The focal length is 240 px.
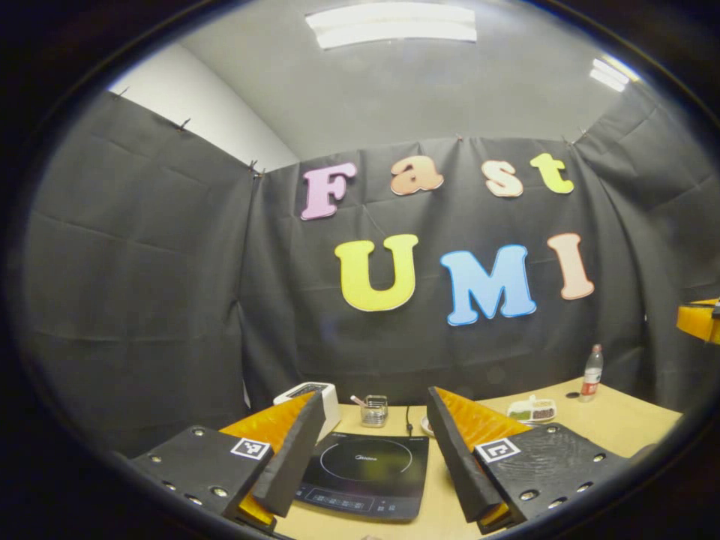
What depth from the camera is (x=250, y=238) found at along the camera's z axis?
1176 millimetres

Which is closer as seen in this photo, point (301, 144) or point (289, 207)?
point (289, 207)

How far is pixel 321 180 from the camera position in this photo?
48.35 inches

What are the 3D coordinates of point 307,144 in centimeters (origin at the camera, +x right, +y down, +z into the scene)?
(-70.8, -182.6, 264.6)

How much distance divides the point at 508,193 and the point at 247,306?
140.3cm

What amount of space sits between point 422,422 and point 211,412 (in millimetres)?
813

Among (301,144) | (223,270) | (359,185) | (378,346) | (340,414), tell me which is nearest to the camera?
(340,414)

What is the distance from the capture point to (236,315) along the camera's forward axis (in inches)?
39.73

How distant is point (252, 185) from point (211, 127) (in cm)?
97.0

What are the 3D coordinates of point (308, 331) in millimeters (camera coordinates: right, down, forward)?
(-221, 296, 972)

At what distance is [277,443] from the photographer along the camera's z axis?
78 mm

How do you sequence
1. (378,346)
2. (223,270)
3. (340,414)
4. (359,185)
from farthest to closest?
1. (359,185)
2. (223,270)
3. (378,346)
4. (340,414)

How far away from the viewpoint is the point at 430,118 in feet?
6.635

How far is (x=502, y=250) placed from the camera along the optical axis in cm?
87.1

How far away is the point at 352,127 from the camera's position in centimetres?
234.3

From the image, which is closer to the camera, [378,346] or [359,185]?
[378,346]

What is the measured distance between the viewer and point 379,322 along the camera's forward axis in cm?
92.4

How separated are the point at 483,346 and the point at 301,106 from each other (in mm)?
2939

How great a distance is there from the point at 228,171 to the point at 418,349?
1.478 meters

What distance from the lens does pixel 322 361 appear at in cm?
93.2

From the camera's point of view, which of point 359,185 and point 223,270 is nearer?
point 223,270

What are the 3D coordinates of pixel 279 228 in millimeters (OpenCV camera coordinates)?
(-417, -243, 1172)

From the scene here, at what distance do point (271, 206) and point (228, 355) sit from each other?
90.3cm
